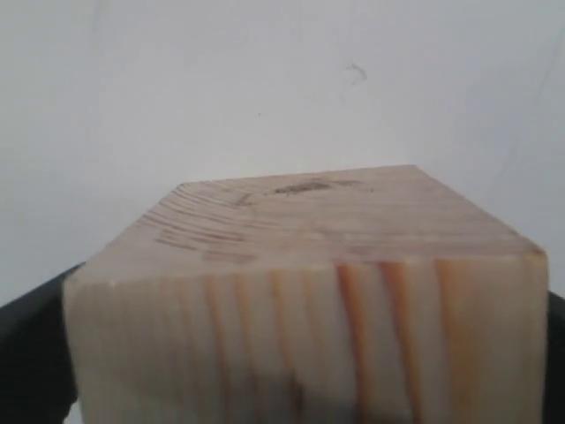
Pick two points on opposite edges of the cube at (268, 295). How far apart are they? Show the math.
True size ~ 7.9 cm
Endpoints: (64, 295), (547, 295)
Size in pixels = 547 - 64 = 483 px
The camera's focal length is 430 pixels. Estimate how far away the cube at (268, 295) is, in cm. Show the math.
Distance from the camera = focal length * true size / size in pixels = 430 * 7.9 / 483 = 7.0 cm
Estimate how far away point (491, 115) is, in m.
0.140
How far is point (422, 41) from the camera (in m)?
0.135
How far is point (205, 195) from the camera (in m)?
0.125
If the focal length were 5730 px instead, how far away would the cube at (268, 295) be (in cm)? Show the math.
Distance from the camera = focal length * true size / size in pixels = 5730 * 7.9 / 483 = 93.7 cm
